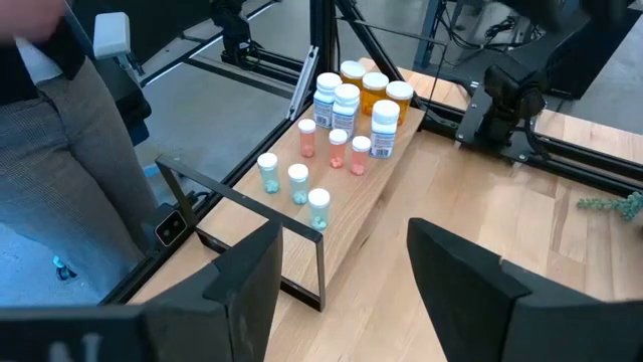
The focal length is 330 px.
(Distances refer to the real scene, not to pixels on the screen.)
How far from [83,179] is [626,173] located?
1.06 meters

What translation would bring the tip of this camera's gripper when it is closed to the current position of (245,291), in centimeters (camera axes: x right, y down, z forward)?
(-2.6, 0.4, -4.4)

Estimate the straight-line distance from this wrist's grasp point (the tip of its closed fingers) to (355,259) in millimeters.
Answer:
366

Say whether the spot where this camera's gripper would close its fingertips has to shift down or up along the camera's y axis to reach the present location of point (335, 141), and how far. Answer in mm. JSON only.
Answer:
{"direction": "up", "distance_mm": 74}

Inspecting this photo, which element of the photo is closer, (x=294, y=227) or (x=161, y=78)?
(x=294, y=227)

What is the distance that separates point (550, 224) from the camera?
1.627ft

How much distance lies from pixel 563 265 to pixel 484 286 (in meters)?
0.50

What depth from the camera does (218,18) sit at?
746 millimetres

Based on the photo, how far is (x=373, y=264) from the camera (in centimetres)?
45.5

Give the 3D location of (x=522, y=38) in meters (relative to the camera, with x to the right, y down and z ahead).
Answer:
(1.456, -1.012, 2.294)

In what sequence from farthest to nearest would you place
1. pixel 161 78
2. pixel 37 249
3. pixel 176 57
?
pixel 176 57, pixel 161 78, pixel 37 249

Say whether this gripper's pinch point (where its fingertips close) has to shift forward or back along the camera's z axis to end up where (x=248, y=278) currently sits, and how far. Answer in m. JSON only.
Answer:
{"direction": "back", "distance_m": 0.043}

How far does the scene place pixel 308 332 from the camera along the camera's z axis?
0.40 m

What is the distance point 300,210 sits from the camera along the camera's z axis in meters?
0.46

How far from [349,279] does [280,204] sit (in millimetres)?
142

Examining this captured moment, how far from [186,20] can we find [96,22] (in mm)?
1957

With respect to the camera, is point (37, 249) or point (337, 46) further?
point (37, 249)

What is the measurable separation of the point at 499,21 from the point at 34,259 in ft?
10.71

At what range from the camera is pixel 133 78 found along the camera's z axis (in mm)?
1133

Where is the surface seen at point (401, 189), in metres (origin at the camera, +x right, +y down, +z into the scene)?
(0.136, 0.016, 0.543)

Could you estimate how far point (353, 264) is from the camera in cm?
45.5

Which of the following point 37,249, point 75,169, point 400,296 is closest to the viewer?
point 400,296

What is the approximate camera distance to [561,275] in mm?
443

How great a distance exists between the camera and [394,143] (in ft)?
1.82

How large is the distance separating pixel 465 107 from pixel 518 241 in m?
0.33

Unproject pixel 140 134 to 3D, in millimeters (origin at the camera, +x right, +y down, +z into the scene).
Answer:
(-658, -166, 1172)

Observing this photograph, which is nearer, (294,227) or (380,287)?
(294,227)
